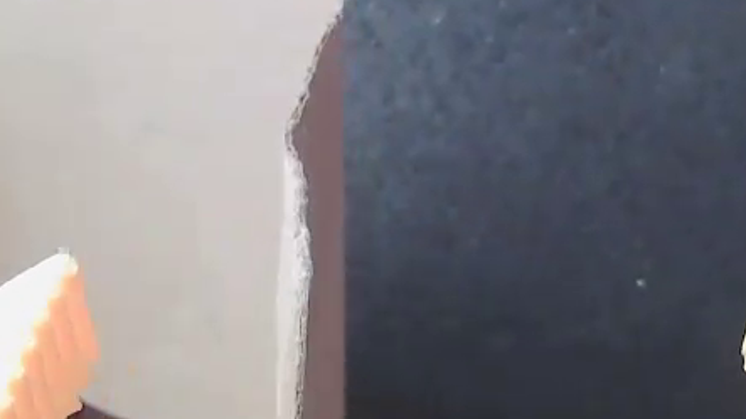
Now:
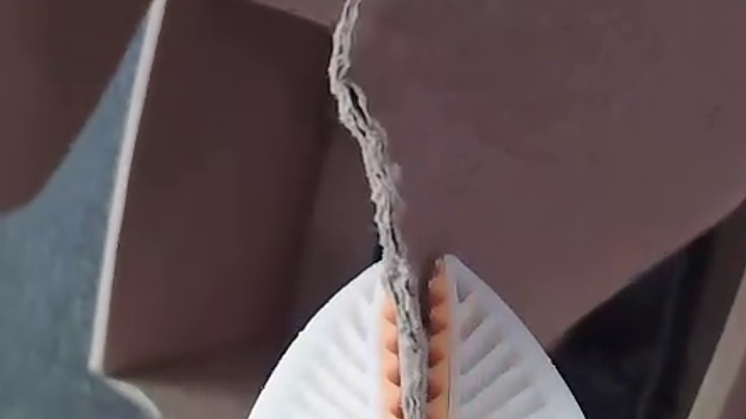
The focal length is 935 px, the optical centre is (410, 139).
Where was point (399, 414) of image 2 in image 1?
out of view
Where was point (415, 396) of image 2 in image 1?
out of view
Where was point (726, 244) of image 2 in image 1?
out of view
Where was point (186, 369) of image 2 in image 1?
out of view
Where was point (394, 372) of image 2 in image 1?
out of view
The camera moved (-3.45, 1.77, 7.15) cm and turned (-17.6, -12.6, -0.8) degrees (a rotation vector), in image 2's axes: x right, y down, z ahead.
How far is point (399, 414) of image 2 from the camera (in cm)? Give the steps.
Same point in image 1: out of view, so can't triangulate
Depth ≈ 12.1 cm
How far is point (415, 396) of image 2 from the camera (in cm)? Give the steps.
Same point in image 1: out of view, so can't triangulate
Depth ≈ 12.1 cm
